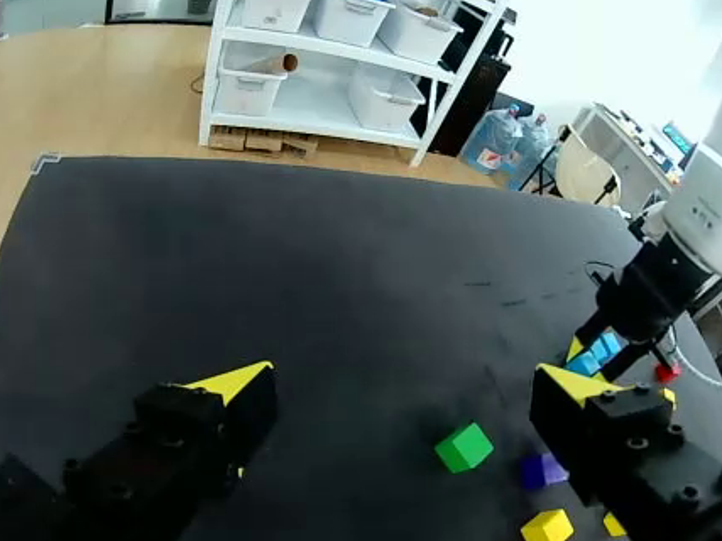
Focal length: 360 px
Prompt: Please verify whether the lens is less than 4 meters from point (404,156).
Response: Yes

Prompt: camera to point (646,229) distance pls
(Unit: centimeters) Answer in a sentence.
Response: The depth of point (646,229) is 25.7 centimeters.

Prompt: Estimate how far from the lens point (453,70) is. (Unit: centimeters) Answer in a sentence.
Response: Point (453,70) lies at roughly 148.3 centimeters from the camera.

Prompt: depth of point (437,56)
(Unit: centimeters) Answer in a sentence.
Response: In this image, the depth of point (437,56) is roughly 135.3 centimeters.

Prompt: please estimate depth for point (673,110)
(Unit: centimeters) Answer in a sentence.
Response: In this image, the depth of point (673,110) is roughly 222.2 centimeters.

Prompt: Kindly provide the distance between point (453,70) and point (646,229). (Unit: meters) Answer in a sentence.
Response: Point (453,70) and point (646,229) are 1.549 meters apart.

